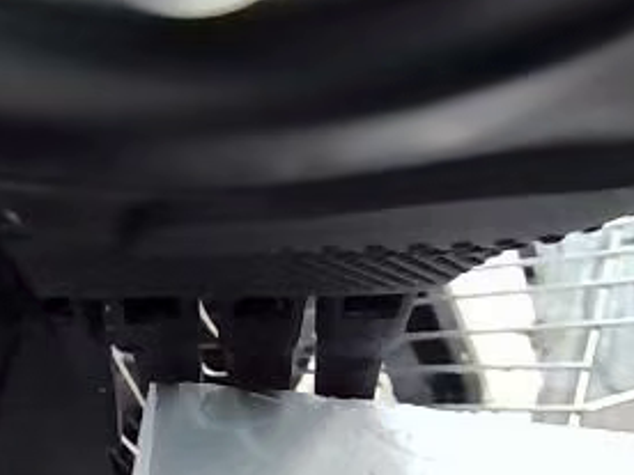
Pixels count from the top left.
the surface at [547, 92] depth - 5.8 cm
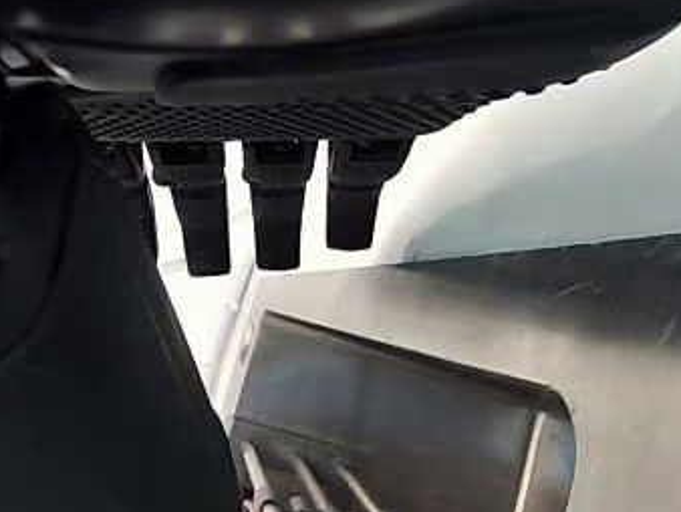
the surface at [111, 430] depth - 6.1 cm
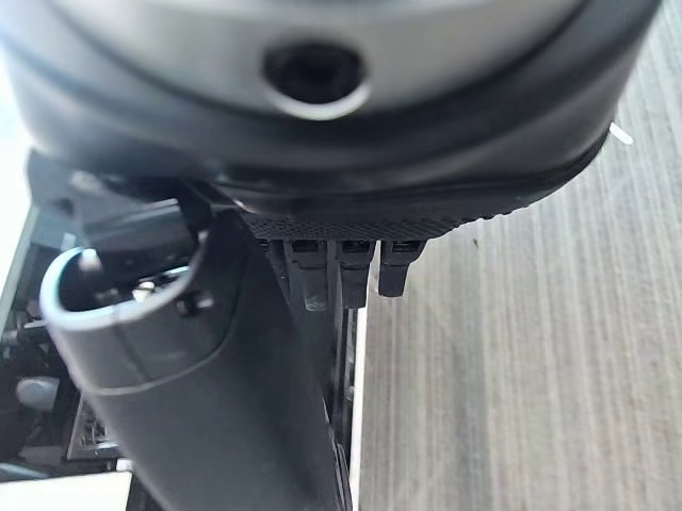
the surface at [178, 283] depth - 4.9 cm
